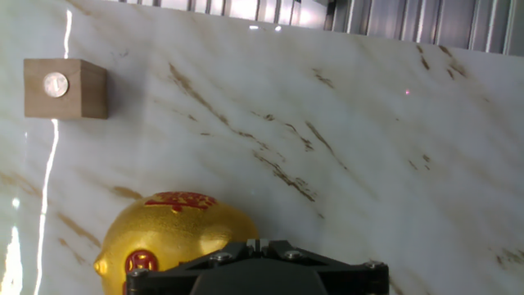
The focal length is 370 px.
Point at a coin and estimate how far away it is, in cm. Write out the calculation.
Position in the image: (55, 80)
Edge pixels: (43, 84), (68, 84)
Size in the image = 68 - 43 = 25 px
Physical size ≈ 2.5 cm
Distance = focal length × physical size / size in the image = 370 × 2.5 / 25 = 37.0 cm
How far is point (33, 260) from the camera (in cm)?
43.9
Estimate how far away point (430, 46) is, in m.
0.422
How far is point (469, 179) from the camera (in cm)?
42.5
